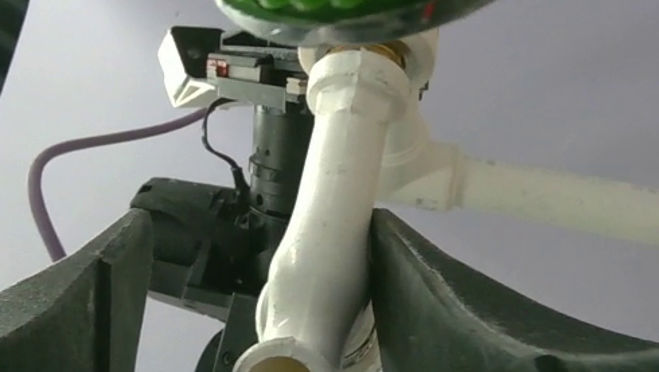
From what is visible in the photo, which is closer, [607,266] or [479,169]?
[479,169]

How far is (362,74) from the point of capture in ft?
0.519

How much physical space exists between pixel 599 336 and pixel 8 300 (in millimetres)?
82

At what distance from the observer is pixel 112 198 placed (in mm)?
636

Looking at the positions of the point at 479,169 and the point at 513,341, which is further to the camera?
the point at 479,169

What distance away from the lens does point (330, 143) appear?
5.84 inches

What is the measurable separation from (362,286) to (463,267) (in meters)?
0.033

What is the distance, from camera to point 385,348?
12.9cm

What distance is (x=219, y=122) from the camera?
0.622 meters

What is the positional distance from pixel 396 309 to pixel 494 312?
34 millimetres

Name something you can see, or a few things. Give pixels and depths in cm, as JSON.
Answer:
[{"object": "white faucet", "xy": [327, 259], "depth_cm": 13.0}]

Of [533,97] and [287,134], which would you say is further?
[533,97]

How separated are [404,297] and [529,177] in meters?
0.176

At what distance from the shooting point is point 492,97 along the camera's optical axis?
561mm

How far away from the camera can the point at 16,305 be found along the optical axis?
82 mm

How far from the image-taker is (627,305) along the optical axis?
50.9 centimetres

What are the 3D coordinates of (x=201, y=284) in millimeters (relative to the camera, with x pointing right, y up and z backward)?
(-67, -50, -298)

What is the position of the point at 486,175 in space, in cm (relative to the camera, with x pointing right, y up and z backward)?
(6.9, 0.5, -27.0)
